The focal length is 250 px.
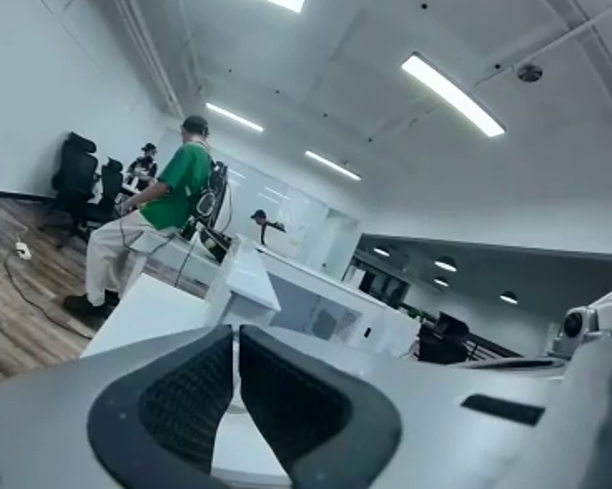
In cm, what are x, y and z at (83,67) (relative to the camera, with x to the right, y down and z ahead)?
(-265.8, -219.8, 184.6)

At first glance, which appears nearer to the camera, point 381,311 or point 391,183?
point 381,311

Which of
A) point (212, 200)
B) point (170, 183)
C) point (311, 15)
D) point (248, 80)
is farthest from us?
point (248, 80)

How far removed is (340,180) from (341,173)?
0.542 ft

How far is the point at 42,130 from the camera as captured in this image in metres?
1.711

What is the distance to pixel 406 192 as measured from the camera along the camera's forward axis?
5079 mm

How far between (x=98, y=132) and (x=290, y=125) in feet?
12.767

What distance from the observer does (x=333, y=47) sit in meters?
2.908

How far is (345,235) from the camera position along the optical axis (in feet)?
19.426

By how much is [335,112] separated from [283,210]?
2.336 m

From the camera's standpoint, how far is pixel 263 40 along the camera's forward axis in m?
3.125

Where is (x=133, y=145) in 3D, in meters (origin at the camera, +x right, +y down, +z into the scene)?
(-3.366, -1.947, 3.964)

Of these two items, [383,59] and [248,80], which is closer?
[383,59]

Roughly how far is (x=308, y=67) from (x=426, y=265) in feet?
15.541

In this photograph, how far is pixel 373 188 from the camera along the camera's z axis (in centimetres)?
580.8

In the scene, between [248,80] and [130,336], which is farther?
[248,80]

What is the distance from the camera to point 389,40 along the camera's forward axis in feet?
8.203

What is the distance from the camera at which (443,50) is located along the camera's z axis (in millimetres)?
2339

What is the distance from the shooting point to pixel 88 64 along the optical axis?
74.61 inches

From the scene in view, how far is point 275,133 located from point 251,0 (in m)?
2.949

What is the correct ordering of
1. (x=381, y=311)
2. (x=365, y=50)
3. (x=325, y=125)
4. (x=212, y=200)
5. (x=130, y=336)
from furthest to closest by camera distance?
(x=325, y=125)
(x=365, y=50)
(x=212, y=200)
(x=381, y=311)
(x=130, y=336)

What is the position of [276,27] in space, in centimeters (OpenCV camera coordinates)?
(-23.7, -303.1, 278.3)

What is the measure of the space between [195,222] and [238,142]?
420.4cm
